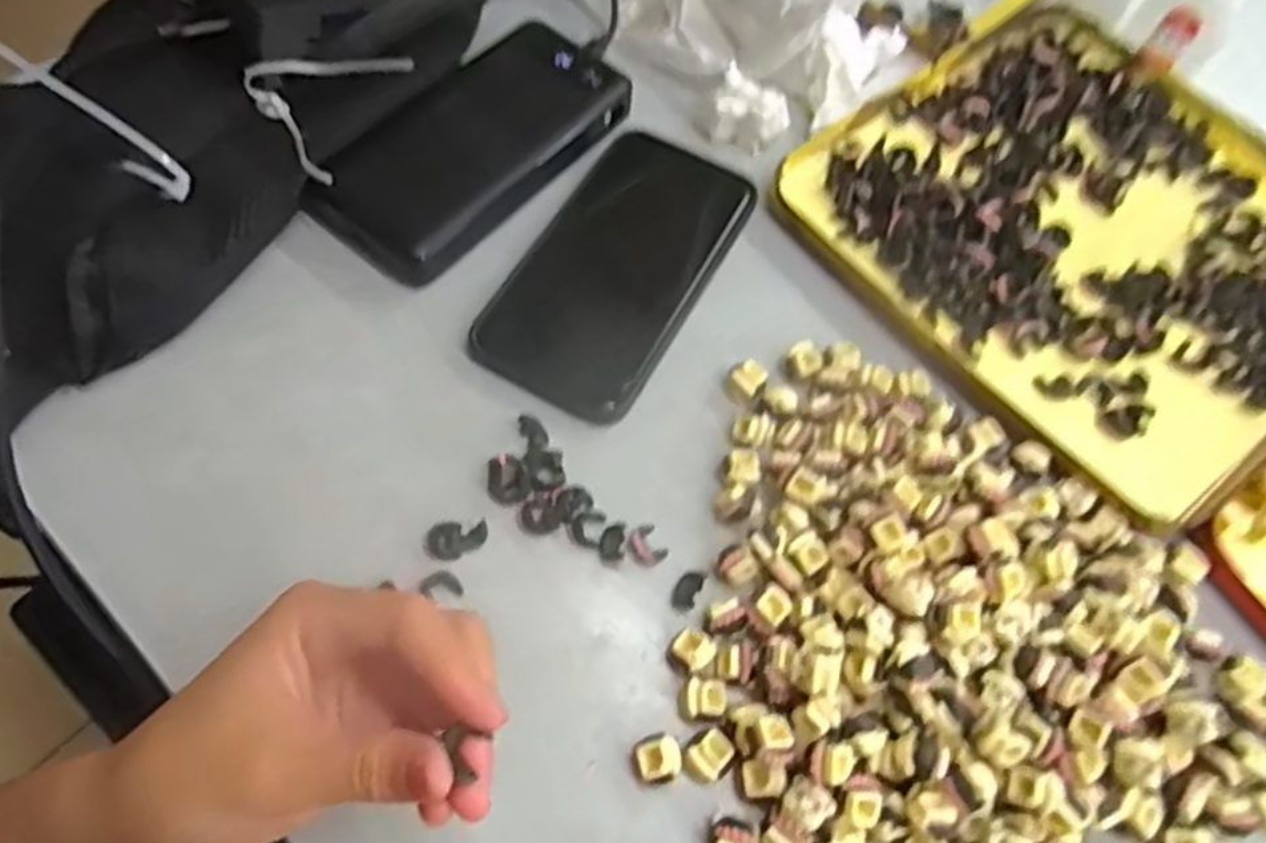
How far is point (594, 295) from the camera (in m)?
0.38
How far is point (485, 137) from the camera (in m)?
0.39
